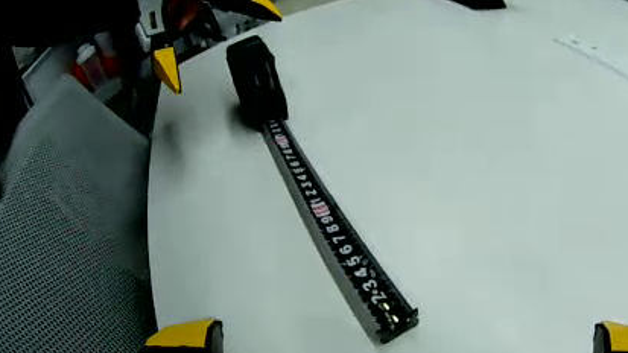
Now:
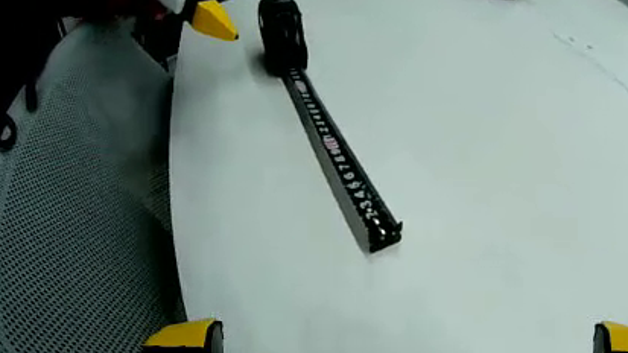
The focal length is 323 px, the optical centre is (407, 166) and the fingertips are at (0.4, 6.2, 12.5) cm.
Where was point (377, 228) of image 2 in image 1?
[387, 315]
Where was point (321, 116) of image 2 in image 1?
[307, 175]
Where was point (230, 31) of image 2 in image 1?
[173, 84]
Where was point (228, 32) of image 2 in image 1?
[173, 86]
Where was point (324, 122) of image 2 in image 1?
[311, 183]
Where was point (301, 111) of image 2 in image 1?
[284, 171]
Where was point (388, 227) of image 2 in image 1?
[401, 312]
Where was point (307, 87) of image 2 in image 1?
[289, 141]
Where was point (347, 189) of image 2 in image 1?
[345, 267]
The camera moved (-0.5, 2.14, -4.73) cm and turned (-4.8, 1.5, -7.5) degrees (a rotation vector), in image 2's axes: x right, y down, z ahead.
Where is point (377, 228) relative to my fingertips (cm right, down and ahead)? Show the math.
In image 1: (387, 315)
Lens distortion: too large to triangulate
Estimated depth ≈ 21.4 cm
Right of the camera = (x - centre x) · depth / focal length = (377 - 407) · 21.4 / 323 = -2.0 cm
Down from the camera = (y - centre y) · depth / focal length = (228 - 166) · 21.4 / 323 = 4.1 cm
Offset = (right, down, depth) - fingertips = (-2.0, 4.1, 21.4) - (0.4, 6.2, 12.5) = (-2.4, -2.1, 8.9) cm
Between the fingers? no
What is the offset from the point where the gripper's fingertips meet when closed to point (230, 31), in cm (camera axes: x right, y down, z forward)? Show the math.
In image 1: (173, 84)
Lens distortion: too large to triangulate
Estimated depth ≈ 22.7 cm
Right of the camera ≈ -15.1 cm
Down from the camera ≈ -11.5 cm
Offset = (right, down, depth) - fingertips = (-15.1, -11.5, 22.7) - (0.4, 6.2, 12.5) = (-15.5, -17.7, 10.2) cm
Between the fingers? no
